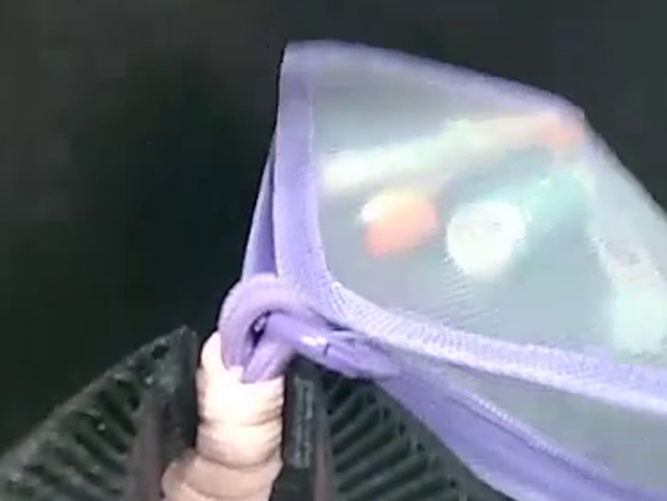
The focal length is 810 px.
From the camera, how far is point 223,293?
30.8cm

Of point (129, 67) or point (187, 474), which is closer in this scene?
point (187, 474)

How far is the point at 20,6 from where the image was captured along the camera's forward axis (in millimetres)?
315

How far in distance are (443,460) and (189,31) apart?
0.858ft

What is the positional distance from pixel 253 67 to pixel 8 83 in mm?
96

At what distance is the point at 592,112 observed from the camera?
1.155 ft

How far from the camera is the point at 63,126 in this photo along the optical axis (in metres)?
0.31

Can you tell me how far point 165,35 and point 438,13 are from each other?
0.378ft

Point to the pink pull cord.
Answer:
(226, 449)

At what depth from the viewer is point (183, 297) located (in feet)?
1.00

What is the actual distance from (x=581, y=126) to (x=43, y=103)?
8.61 inches

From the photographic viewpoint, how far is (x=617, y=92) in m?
0.36

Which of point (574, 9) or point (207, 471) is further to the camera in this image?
point (574, 9)

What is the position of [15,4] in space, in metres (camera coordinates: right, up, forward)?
(-0.126, 0.097, 0.315)

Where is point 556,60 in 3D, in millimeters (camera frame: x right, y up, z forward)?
(95, 81, 354)

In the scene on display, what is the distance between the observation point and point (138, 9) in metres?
0.32

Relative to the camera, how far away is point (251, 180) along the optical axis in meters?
0.32
